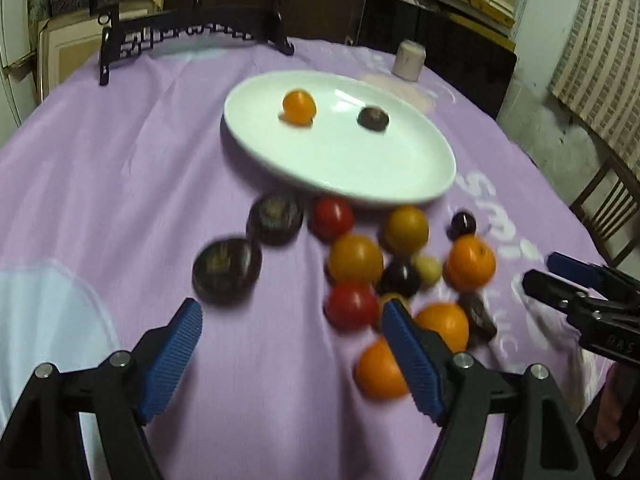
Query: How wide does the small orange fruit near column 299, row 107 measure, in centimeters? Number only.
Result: 3.9
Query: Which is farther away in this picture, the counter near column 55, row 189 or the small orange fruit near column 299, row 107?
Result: small orange fruit
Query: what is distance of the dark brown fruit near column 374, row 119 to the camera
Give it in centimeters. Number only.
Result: 32.3
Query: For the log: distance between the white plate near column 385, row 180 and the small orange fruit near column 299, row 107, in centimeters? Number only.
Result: 11.8
